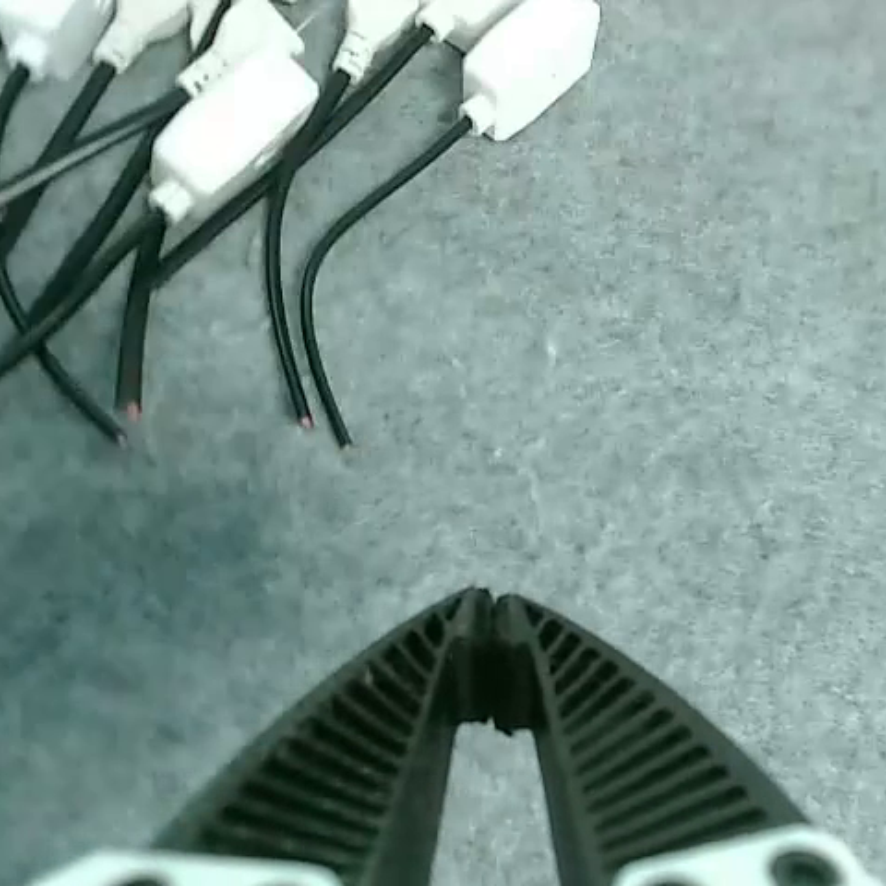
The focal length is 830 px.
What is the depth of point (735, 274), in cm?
26.5
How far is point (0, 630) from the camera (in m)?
0.197
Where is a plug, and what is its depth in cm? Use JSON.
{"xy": [530, 59], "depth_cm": 25.8}
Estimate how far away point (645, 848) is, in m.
0.079
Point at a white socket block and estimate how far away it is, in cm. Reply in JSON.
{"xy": [235, 128], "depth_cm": 23.1}
